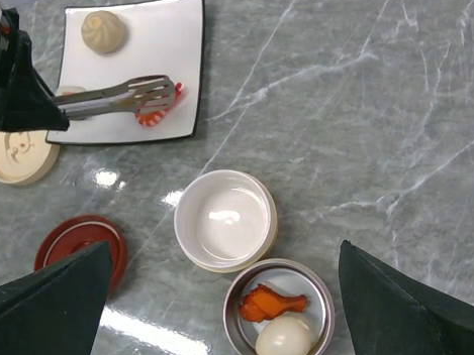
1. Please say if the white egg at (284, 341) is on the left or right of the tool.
right
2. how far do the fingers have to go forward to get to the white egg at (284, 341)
0.069 m
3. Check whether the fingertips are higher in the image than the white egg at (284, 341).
yes
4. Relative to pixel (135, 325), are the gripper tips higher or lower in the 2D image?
higher
